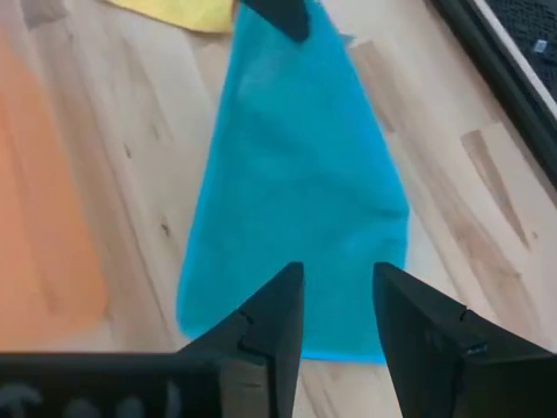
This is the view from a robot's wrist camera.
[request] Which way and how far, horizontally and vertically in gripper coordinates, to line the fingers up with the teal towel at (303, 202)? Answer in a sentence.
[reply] It's 11 mm left and 41 mm down in the gripper's frame.
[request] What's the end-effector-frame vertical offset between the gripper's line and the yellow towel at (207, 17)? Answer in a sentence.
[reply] It's 99 mm up.
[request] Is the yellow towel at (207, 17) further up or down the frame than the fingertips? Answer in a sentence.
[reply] The yellow towel at (207, 17) is further up in the frame.
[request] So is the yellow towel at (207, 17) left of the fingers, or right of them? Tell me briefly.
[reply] Confirmed: left.
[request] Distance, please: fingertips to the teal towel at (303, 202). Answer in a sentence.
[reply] Distance is 182 mm.
